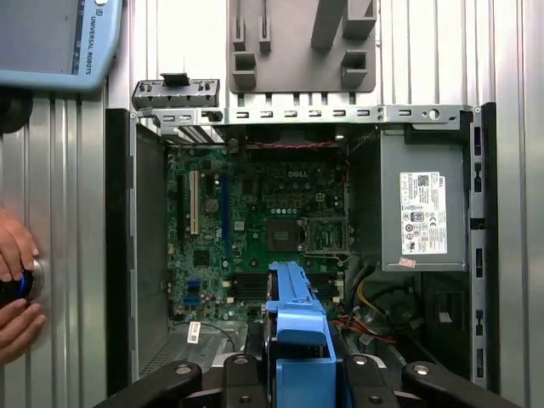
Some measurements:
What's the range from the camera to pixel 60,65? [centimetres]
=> Maybe 45.8 cm.
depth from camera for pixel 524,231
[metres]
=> About 0.473 m from the camera.
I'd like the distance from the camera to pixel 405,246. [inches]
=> The depth is 12.5 in.
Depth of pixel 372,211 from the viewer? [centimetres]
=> I'd say 34.8 cm.
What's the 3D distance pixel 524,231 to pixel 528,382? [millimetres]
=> I get 215 mm.
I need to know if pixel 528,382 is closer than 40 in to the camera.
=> Yes.
